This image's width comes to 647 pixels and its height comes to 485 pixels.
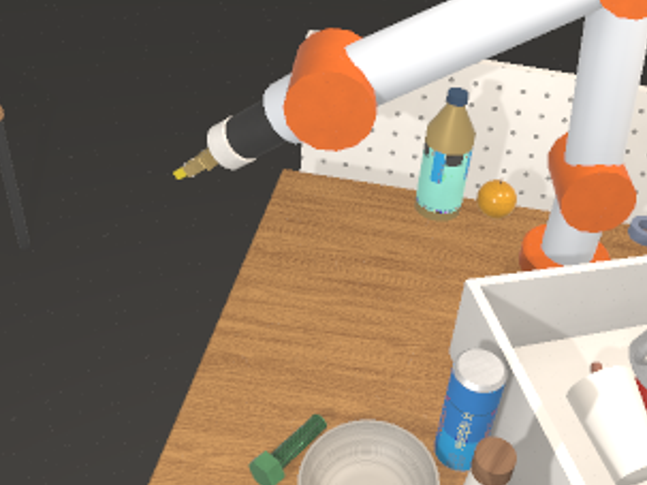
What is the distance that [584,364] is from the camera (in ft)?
2.89

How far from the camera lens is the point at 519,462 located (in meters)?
0.72

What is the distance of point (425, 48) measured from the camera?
2.461ft

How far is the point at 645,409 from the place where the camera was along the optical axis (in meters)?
0.75

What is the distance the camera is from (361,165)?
1.37m

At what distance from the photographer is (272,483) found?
73.9cm

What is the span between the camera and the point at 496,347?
0.75 m

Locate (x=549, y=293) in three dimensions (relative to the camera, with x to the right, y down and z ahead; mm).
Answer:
(265, 61, 846)

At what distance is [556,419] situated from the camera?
2.684 feet

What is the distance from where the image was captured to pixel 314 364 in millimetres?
874
